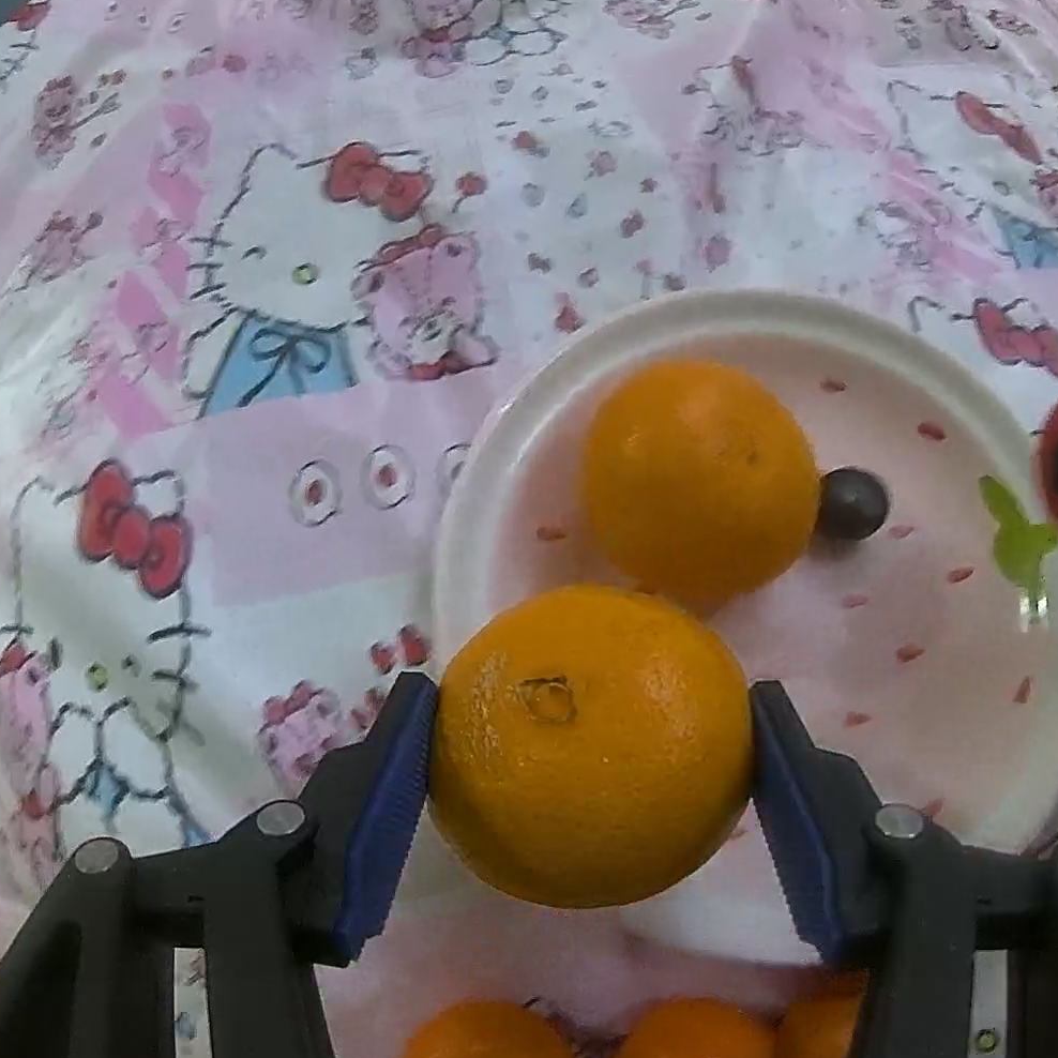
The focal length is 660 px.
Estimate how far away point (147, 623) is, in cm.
15.4
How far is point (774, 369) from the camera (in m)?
0.208
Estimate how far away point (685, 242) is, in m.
0.218
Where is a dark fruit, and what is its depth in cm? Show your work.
Pixel: (852, 503)
Endpoints: (850, 543), (858, 468)
Size in the image = √((858 − 850)² + (543 − 468)²) = 75 px
Actual size ≈ 2.3 cm
Depth = focal length × actual size / size in the image = 660 × 2.3 / 75 = 20.2 cm
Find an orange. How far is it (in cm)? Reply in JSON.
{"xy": [592, 747], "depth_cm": 9.4}
